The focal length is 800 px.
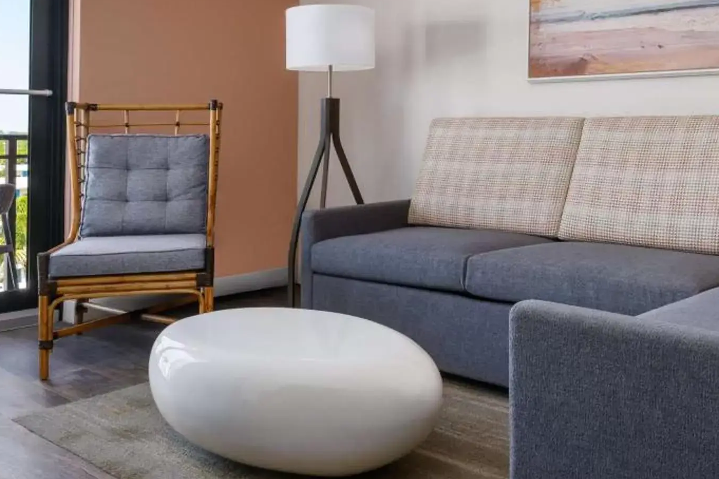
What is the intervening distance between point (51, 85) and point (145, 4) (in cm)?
61

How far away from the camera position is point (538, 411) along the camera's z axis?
1.51 meters

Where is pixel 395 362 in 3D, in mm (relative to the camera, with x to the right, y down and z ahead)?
(96, 308, 2128)

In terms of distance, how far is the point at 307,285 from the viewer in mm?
3527

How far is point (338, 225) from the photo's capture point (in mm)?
3517

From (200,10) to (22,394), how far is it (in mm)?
2246

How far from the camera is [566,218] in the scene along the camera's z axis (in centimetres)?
325

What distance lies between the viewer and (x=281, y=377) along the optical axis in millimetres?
2052

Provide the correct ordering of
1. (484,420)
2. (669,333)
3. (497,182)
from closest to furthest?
(669,333)
(484,420)
(497,182)

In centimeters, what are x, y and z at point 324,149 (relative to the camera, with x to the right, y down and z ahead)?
(-17, -46, 398)

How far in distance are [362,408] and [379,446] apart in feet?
0.42

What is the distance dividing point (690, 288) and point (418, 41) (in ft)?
7.43

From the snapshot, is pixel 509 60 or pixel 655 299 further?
pixel 509 60

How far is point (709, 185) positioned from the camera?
2855 mm

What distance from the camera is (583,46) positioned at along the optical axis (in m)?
3.45

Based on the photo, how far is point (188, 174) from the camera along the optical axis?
12.1ft

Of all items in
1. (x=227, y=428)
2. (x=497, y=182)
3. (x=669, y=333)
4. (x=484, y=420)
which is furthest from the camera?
(x=497, y=182)

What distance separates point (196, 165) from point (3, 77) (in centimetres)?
103

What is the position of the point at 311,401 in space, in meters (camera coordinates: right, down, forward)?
(-0.11, 0.39, 2.04)

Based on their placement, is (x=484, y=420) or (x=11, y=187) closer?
(x=484, y=420)

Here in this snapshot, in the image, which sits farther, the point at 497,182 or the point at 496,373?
the point at 497,182

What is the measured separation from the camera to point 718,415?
129 cm

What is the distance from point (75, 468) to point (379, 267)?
4.34 ft
